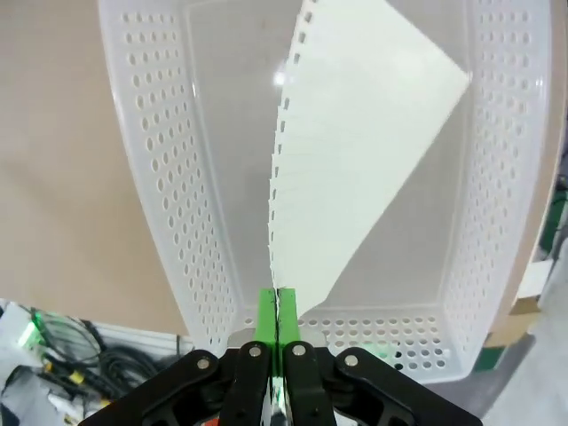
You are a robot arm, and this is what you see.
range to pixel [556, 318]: 964 mm
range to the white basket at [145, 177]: 161 mm
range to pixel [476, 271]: 199 mm
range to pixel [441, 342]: 239 mm
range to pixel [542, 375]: 1000 mm
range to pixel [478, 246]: 197 mm
